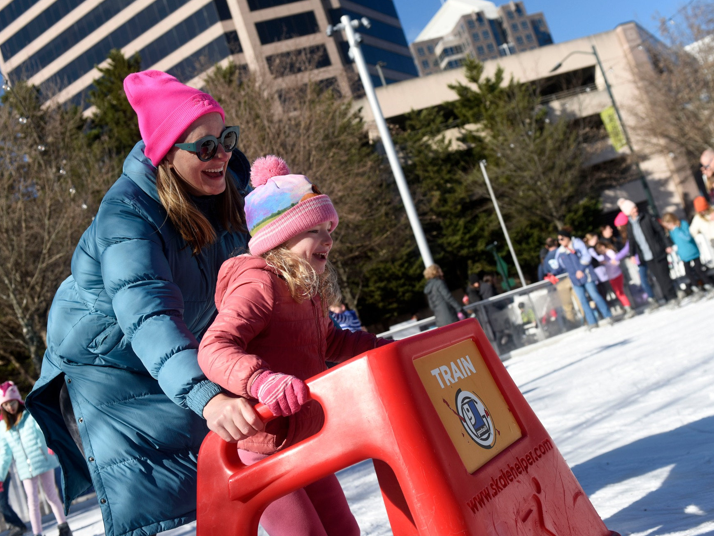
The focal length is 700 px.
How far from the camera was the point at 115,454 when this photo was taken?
6.93ft

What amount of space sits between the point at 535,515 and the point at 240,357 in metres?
0.82

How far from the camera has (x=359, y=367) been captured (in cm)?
163

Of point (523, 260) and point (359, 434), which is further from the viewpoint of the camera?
point (523, 260)

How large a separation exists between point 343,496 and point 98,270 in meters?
1.03

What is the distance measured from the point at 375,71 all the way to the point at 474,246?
951 inches

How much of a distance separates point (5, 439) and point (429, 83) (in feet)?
117

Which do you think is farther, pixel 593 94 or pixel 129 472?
pixel 593 94

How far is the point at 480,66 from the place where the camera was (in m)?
36.7

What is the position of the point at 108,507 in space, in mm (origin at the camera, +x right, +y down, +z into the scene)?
(-728, 702, 2057)

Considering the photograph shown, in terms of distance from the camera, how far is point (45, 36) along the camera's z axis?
53.6 meters

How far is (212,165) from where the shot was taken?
7.42 ft

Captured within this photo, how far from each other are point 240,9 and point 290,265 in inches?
1898

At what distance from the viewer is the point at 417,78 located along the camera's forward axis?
39.9 meters

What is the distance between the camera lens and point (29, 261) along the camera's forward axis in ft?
49.9

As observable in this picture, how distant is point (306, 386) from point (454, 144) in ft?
119

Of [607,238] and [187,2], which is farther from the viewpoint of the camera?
[187,2]

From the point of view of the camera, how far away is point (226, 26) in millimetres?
46443

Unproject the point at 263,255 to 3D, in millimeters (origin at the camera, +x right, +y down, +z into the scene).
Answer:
(-291, -38, 2177)

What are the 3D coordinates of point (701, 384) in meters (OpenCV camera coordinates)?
(2.28, 0.77, 4.68)

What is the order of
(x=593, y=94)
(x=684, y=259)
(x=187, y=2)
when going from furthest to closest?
1. (x=187, y=2)
2. (x=593, y=94)
3. (x=684, y=259)

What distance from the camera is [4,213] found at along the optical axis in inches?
569

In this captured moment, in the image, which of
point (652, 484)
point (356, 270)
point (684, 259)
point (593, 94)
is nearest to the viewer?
point (652, 484)
